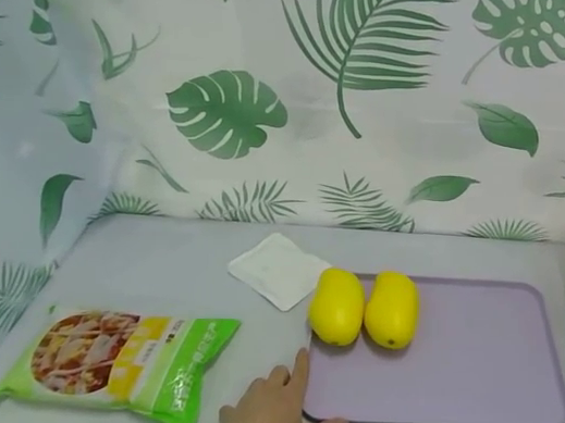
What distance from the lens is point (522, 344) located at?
61.3 cm

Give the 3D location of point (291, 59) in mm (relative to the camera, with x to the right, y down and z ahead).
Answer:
(10, -196, 613)

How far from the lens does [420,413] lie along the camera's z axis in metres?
0.57

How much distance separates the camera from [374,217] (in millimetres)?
797

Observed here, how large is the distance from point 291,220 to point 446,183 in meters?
0.25

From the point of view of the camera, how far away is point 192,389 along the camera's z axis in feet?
2.05

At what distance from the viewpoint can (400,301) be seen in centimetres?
64.7

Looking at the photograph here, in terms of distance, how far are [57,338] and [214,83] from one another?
0.36 m

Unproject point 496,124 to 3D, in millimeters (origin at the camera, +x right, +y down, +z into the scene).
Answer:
(255, -116, 592)

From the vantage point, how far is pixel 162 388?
0.62 metres

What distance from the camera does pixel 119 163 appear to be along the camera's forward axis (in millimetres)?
790

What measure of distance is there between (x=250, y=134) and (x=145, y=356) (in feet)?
1.04

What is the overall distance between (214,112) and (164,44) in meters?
0.11

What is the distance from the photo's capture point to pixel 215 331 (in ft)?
2.22

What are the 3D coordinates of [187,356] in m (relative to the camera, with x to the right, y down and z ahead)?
(-0.101, 0.179, 0.647)

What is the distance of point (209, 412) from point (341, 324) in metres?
0.17

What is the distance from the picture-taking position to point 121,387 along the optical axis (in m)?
0.62
